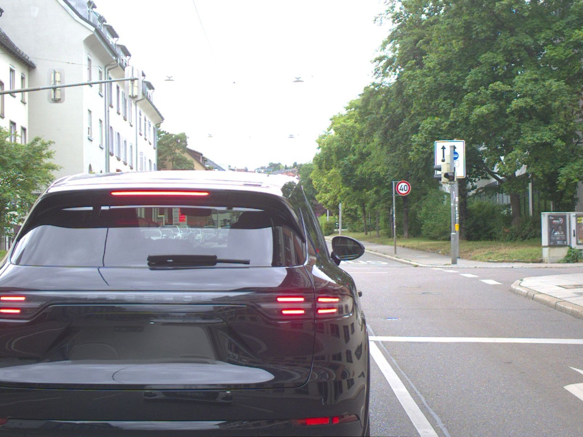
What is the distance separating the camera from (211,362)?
5334 mm

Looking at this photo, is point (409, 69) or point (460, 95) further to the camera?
point (409, 69)

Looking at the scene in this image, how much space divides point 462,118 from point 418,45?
8894mm

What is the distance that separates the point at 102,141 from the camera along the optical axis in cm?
7112

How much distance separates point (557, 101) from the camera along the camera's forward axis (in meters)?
40.3

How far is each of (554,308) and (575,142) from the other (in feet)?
83.8

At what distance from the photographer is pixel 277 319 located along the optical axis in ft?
17.6

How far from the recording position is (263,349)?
527 centimetres

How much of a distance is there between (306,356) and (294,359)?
7 centimetres

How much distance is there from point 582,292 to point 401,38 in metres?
34.9

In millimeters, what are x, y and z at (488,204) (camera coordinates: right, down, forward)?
(10071, -729, 63868)

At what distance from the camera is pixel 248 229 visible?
550cm

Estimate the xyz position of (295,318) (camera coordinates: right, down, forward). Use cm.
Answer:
(2, 43, 545)

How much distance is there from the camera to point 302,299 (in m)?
5.31

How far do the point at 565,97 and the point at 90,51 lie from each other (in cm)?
3522

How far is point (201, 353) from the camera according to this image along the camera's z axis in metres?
5.37

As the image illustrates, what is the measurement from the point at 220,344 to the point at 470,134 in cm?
3880

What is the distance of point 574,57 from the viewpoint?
41128 millimetres

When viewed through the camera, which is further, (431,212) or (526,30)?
(431,212)

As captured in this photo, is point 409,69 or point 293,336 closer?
point 293,336

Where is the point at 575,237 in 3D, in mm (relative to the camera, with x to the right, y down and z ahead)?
(8305, 569, 36482)

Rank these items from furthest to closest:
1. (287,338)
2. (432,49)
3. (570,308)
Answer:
1. (432,49)
2. (570,308)
3. (287,338)

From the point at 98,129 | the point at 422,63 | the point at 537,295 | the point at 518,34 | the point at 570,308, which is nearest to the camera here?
the point at 570,308
